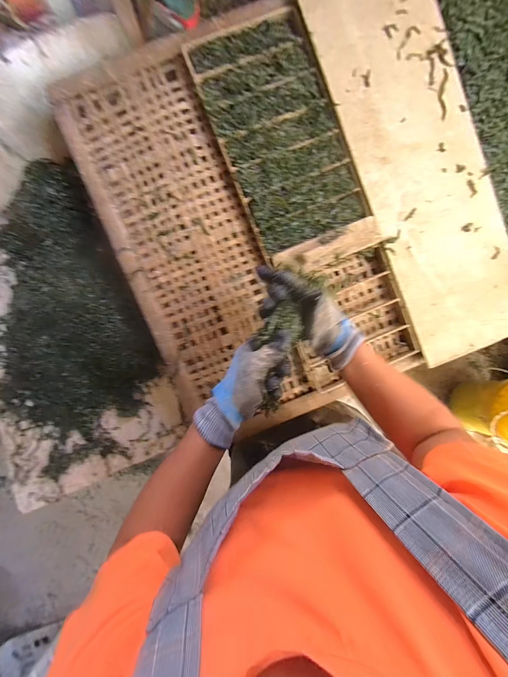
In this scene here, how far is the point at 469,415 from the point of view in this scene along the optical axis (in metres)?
1.165

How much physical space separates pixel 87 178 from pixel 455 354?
2.760 feet

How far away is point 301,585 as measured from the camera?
0.573 ft

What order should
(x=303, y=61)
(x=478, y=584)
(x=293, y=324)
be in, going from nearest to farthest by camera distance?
(x=478, y=584) < (x=293, y=324) < (x=303, y=61)

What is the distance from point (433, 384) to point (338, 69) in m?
1.206

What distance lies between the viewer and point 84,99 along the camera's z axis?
513 millimetres

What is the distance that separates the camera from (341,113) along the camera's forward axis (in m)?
0.496

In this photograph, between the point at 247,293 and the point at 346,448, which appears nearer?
the point at 346,448

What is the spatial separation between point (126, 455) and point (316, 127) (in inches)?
32.16

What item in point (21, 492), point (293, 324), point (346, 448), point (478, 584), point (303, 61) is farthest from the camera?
point (21, 492)

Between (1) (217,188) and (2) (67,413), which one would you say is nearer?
(1) (217,188)

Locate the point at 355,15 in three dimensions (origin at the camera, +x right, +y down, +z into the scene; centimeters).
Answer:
(18.6, -59.4, 47.7)

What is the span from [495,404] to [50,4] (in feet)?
5.738

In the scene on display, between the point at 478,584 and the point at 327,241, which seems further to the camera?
the point at 327,241

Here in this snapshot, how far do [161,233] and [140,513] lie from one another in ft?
1.573

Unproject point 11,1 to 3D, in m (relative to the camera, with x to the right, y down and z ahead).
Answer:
(-0.443, -0.617, 0.476)

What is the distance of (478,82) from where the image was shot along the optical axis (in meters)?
0.501

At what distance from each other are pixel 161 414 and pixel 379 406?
49.0 cm

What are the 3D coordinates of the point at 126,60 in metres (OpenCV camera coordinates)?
(-0.247, -0.537, 0.501)

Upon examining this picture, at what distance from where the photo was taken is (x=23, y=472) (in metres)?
0.603

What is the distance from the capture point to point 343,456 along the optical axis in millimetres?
230

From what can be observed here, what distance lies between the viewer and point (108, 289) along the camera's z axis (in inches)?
24.05

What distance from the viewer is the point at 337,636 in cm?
14.1
